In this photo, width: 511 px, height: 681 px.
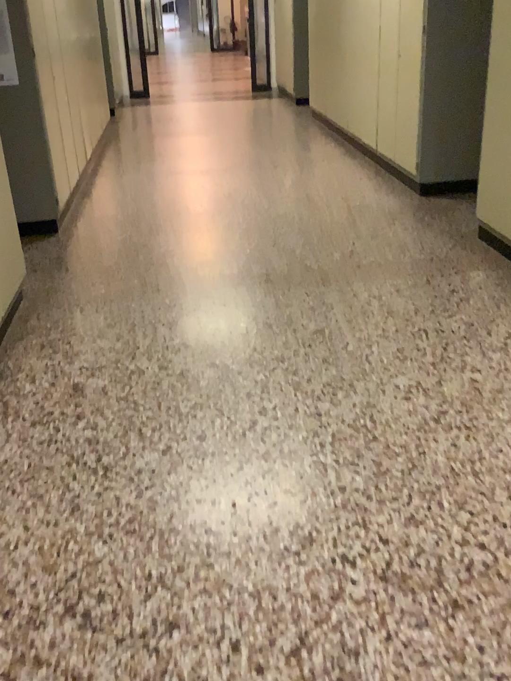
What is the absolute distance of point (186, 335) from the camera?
347 centimetres

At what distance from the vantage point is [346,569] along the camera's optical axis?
199 cm

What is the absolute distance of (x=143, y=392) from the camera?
298 centimetres

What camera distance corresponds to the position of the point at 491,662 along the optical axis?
169 centimetres

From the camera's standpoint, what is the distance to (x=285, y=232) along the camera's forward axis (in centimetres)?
490

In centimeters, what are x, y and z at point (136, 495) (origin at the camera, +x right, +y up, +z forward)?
(-37, -48, 234)

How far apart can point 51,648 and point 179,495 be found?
666mm

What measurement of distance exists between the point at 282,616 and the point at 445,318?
2.05m

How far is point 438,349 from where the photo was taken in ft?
10.6

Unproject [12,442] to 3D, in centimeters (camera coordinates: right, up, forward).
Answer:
(-86, -36, 267)

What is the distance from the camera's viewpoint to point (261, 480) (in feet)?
7.84

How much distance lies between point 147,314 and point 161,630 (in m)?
2.11

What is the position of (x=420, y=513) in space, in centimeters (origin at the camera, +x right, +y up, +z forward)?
(49, -51, 220)

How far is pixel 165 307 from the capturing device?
12.5 feet

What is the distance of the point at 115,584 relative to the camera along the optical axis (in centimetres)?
196

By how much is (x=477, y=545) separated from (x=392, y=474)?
0.41 meters

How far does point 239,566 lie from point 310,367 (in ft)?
4.10
